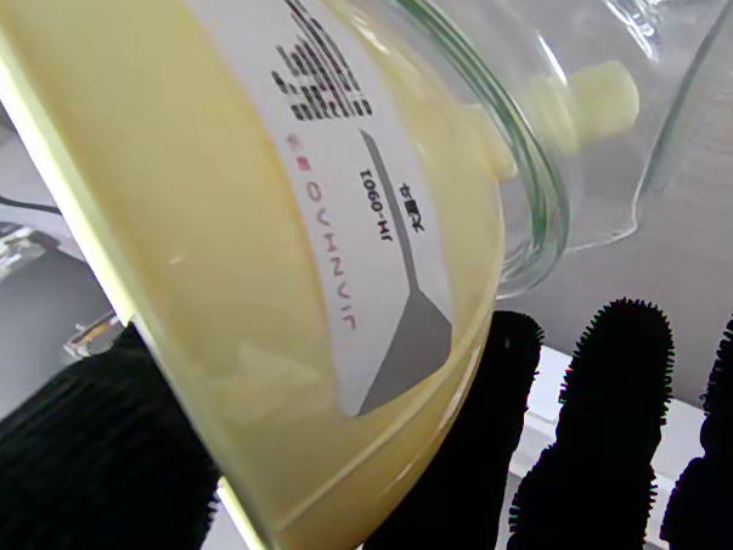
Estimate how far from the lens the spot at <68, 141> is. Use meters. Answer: The estimated depth of the spot at <68, 141> from the camera is 0.071 meters.
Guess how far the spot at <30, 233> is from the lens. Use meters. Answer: In this image, the depth of the spot at <30, 233> is roughly 0.710 meters.
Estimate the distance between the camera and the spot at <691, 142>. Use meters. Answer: From the viewpoint of this photo, the spot at <691, 142> is 0.254 meters away.
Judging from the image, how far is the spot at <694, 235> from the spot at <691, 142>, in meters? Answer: A string stretched from the spot at <694, 235> to the spot at <691, 142> would measure 0.062 meters.
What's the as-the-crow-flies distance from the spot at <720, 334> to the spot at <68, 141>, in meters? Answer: The Euclidean distance from the spot at <720, 334> to the spot at <68, 141> measures 0.359 meters.
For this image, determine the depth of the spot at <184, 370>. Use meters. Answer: Measured from the camera, the spot at <184, 370> is 0.072 meters away.
